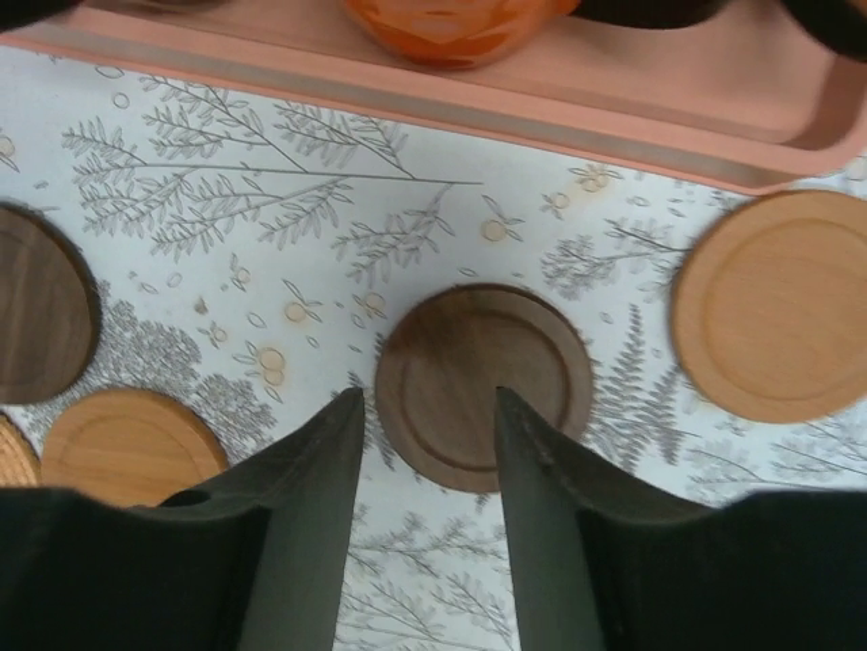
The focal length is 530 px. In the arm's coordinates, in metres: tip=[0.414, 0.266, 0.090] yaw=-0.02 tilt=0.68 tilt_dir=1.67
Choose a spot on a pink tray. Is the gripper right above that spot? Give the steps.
Pink tray: pixel (736, 102)
Spot straight below the gripper: (446, 346)
Gap right in the picture: about 0.097 m
Gap up in the picture: about 0.089 m
Picture right, in the arm's axes = (cos(yaw), sin(yaw)) = (cos(-0.02), sin(-0.02)) = (1.000, -0.020)
Picture up, in the arm's axes = (-sin(yaw), cos(yaw)) = (0.020, 1.000)
Move = gap right * picture right + gap up * picture up = 0.097 * (1.000, -0.020) + 0.089 * (0.020, 1.000) = (0.099, 0.087) m
New position = tip + move = (0.414, 0.266) + (0.099, 0.087) = (0.513, 0.353) m
Length of the move = sqrt(0.099^2 + 0.087^2) = 0.132 m
Lined up (within 0.02 m)? 0.132 >= 0.02, so no
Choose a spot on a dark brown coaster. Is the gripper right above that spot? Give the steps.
Dark brown coaster: pixel (474, 339)
Spot straight below the gripper: (446, 346)
Gap right in the picture: about 0.011 m
Gap up in the picture: about 0.003 m
Picture right, in the arm's axes = (cos(yaw), sin(yaw)) = (cos(-0.02), sin(-0.02)) = (1.000, -0.020)
Picture up, in the arm's axes = (-sin(yaw), cos(yaw)) = (0.020, 1.000)
Move = gap right * picture right + gap up * picture up = 0.011 * (1.000, -0.020) + 0.003 * (0.020, 1.000) = (0.011, 0.003) m
New position = tip + move = (0.414, 0.266) + (0.011, 0.003) = (0.425, 0.269) m
Length of the move = sqrt(0.011^2 + 0.003^2) = 0.011 m
Lined up (within 0.02 m)? 0.011 < 0.02, so yes
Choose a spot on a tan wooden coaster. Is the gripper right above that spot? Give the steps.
Tan wooden coaster: pixel (768, 312)
Spot straight below the gripper: (446, 346)
Gap right in the picture: about 0.123 m
Gap up in the picture: about 0.016 m
Picture right, in the arm's axes = (cos(yaw), sin(yaw)) = (cos(-0.02), sin(-0.02)) = (1.000, -0.020)
Picture up, in the arm's axes = (-sin(yaw), cos(yaw)) = (0.020, 1.000)
Move = gap right * picture right + gap up * picture up = 0.123 * (1.000, -0.020) + 0.016 * (0.020, 1.000) = (0.123, 0.014) m
New position = tip + move = (0.414, 0.266) + (0.123, 0.014) = (0.537, 0.280) m
Length of the move = sqrt(0.123^2 + 0.014^2) = 0.124 m
Lined up (within 0.02 m)? 0.124 >= 0.02, so no
